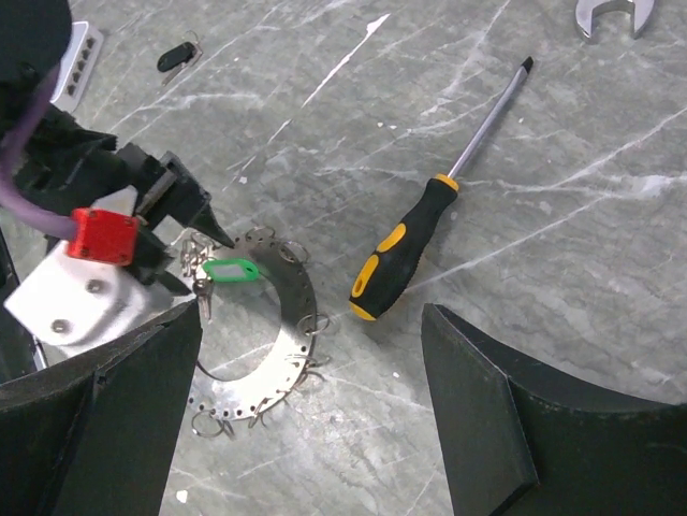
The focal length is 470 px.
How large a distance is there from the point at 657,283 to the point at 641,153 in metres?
0.08

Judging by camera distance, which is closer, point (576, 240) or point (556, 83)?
point (576, 240)

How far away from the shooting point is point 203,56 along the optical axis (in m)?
0.45

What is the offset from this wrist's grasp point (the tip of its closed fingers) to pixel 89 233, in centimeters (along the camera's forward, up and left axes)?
(1.3, 2.7, 8.0)

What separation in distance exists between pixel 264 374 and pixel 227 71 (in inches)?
11.02

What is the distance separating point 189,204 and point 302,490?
194 mm

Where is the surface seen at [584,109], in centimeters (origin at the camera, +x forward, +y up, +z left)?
(29.0, 9.2, -14.9)

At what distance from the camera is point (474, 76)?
1.068 ft

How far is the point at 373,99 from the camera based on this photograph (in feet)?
1.16

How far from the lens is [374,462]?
0.28m

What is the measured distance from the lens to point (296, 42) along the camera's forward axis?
15.84 inches

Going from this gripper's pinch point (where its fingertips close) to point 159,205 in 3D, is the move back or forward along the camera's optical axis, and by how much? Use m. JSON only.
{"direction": "forward", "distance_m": 0.080}

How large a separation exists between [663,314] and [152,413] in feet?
0.83

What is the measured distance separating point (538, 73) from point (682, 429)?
0.31 metres

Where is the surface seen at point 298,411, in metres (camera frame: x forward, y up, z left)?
(0.312, -0.103, 0.030)

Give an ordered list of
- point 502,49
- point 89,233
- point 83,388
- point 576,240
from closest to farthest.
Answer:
point 83,388 → point 89,233 → point 576,240 → point 502,49

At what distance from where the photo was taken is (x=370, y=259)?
0.954 feet

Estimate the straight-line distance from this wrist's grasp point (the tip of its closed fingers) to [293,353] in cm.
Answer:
18.4

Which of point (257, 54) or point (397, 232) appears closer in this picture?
point (397, 232)

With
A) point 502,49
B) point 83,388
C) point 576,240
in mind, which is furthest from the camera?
point 502,49

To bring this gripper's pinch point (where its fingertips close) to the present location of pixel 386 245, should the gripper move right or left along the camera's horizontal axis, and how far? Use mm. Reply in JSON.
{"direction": "right", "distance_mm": 37}

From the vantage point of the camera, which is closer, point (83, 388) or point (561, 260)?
point (83, 388)

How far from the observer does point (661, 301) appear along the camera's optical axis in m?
0.25

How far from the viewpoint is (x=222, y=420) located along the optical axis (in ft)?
1.09

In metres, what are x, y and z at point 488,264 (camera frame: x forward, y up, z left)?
(0.288, -0.004, -0.089)

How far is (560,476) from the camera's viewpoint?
0.205 ft

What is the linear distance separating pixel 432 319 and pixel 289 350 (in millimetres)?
209
